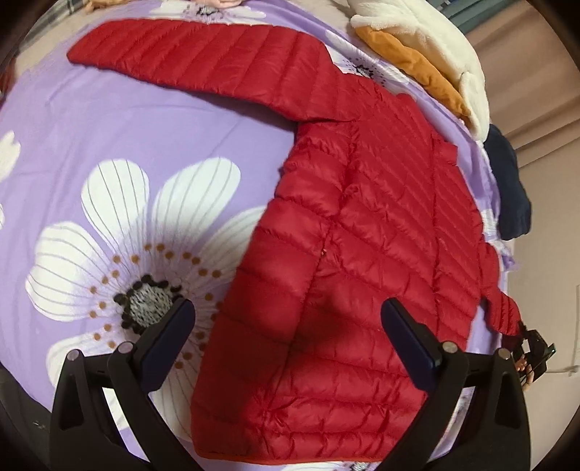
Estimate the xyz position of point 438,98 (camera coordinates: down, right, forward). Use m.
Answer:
(-0.287, 0.303, 0.314)

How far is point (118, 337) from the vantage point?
10.4 centimetres

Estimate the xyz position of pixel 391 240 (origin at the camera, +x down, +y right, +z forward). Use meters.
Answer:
(0.002, 0.092, 0.189)

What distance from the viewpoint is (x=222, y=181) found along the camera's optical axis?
6.42 inches

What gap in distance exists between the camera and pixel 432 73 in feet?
0.909

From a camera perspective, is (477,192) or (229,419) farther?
(477,192)

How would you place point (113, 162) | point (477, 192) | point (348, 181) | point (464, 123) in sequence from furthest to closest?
point (477, 192) → point (464, 123) → point (348, 181) → point (113, 162)

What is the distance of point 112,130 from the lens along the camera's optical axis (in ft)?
0.418

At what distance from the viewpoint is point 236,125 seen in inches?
7.11

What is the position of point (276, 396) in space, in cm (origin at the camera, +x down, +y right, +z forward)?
(10.3, -0.9, 11.8)

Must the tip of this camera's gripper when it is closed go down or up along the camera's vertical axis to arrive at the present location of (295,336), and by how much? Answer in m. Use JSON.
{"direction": "down", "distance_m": 0.030}

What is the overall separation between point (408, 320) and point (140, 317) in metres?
0.154

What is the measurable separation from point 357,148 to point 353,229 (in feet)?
0.278

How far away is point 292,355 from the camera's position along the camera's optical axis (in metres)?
0.133

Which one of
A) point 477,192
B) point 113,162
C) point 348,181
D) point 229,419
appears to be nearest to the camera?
point 229,419

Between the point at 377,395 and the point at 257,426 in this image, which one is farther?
the point at 377,395

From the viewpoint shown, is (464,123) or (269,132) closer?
(269,132)

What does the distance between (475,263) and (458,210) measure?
0.322 feet

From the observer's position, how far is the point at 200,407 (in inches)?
4.09

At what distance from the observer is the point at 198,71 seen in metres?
0.155

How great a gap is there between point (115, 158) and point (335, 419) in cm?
26.3

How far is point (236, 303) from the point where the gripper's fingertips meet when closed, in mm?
35

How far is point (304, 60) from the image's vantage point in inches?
6.95

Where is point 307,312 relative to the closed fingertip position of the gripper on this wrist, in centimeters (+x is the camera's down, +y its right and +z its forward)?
(1.7, 1.2, 1.7)

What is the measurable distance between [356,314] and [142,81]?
0.964 ft

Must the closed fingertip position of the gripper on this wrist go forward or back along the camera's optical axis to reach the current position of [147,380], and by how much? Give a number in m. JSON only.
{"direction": "back", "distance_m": 0.075}

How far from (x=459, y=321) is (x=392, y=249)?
0.181m
